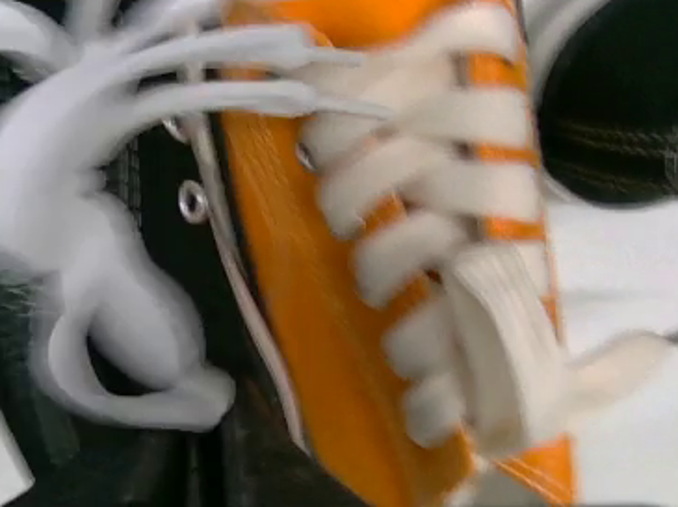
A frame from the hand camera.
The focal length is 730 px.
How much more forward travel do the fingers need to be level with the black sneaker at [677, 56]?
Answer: roughly 5.8cm
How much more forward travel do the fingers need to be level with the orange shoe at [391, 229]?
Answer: roughly 3.0cm
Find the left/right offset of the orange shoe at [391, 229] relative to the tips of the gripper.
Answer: 4.0cm to the right
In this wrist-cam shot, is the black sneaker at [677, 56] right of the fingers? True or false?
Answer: true
